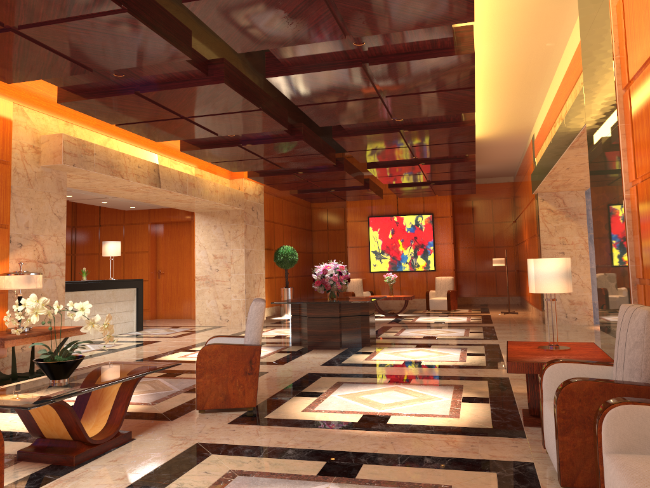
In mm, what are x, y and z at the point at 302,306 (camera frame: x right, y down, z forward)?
(-368, 1390, 9193)

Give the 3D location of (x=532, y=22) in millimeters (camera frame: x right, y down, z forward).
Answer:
(2538, -2434, 6888)

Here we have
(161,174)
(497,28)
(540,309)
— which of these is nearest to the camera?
(497,28)

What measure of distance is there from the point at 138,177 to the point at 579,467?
314 inches

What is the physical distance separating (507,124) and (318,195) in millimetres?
5532

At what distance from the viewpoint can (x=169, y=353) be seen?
8739 mm

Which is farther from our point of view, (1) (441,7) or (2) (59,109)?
(2) (59,109)

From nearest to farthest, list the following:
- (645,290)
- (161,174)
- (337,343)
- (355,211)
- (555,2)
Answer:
(645,290) < (555,2) < (337,343) < (161,174) < (355,211)

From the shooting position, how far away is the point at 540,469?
3.35 meters

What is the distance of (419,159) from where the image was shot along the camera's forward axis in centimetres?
1122

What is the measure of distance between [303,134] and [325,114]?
1.54 meters

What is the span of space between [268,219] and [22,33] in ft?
37.1

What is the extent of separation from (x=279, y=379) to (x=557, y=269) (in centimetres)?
335

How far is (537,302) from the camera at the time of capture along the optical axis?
12538 millimetres

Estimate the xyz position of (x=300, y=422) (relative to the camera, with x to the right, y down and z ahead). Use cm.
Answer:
(-20, 162, 453)

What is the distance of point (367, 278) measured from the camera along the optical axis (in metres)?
17.3

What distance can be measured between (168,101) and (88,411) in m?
3.82

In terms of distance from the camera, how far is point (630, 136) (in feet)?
15.2

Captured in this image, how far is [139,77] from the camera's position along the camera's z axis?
6.16 m

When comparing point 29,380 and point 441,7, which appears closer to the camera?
point 29,380

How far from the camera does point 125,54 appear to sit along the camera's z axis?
17.3 feet

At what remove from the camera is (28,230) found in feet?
24.3
